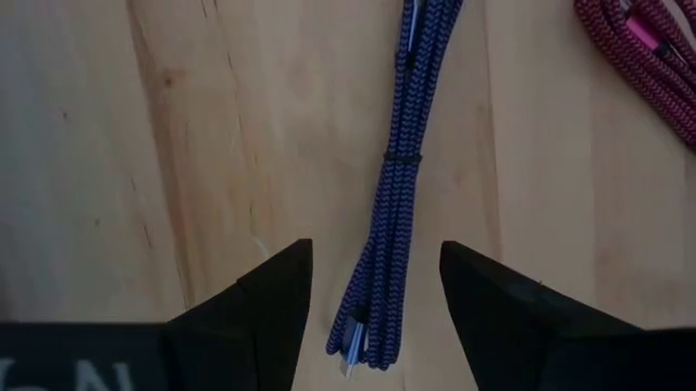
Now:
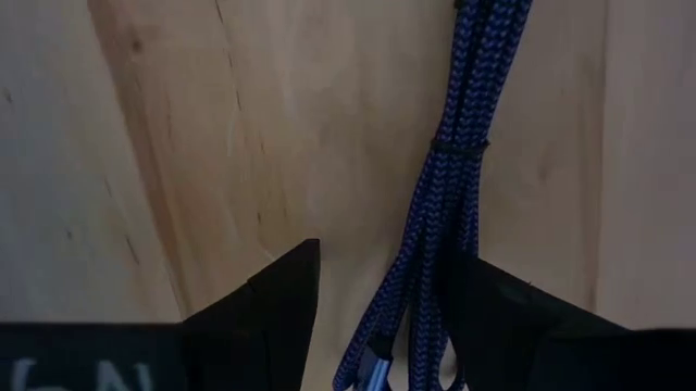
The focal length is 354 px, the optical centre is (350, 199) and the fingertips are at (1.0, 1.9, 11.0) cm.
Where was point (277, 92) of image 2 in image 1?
[269, 120]
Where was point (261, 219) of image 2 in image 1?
[252, 212]
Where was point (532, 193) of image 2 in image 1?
[451, 193]
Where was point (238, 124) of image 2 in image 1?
[238, 139]
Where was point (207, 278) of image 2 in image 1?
[207, 261]
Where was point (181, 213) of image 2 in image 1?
[190, 209]
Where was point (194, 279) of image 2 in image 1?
[196, 263]
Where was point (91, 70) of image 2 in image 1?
[135, 97]
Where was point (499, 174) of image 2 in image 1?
[428, 180]
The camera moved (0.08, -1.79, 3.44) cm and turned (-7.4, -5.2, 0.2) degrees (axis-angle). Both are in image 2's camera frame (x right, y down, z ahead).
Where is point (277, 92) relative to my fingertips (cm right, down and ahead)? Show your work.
Same point in image 1: (269, 120)
Lens distortion: small
Without the rotation = (269, 120) rotated by (7.4, 5.2, -0.2) degrees = (299, 72)
Disparity in x = 299 - 277 = 22 px
Pixels from centre = 299 - 350 = -51 px
Depth = (focal length · move right - pixels from centre · move ahead) / disparity = (354 · 0.08 - (-51) · 3.44) / 22 = (28.32 - (-175.44)) / 22 = 203.76 / 22 = 9.3 cm
Right of the camera = (x - centre x) · depth / focal length = (277 - 350) · 9.3 / 354 = -1.9 cm
Down from the camera = (y - centre y) · depth / focal length = (92 - 199) · 9.3 / 354 = -2.8 cm
From the fingertips = (right, down, depth) - fingertips = (-1.9, -2.8, 9.3) - (1.0, 1.9, 11.0) = (-2.9, -4.7, -1.7) cm
Between the fingers? no
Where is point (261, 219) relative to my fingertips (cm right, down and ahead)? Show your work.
Same point in image 1: (252, 212)
Lens distortion: small
Without the rotation = (252, 212) rotated by (7.4, 5.2, -0.2) degrees = (286, 167)
Disparity in y = 167 - 219 = -52 px
Pixels from centre = 167 - 199 = -32 px
Depth = (focal length · move down - pixels from centre · move ahead) / disparity = (354 · (-1.79) - (-32) · 3.44) / (-52) = (-633.66 - (-110.08)) / (-52) = -523.58 / (-52) = 10.1 cm
Right of the camera = (x - centre x) · depth / focal length = (261 - 350) · 10.1 / 354 = -2.5 cm
Down from the camera = (y - centre y) · depth / focal length = (219 - 199) · 10.1 / 354 = 0.6 cm
From the fingertips = (right, down, depth) - fingertips = (-2.5, 0.6, 10.1) - (1.0, 1.9, 11.0) = (-3.5, -1.3, -0.9) cm
Between the fingers? maybe
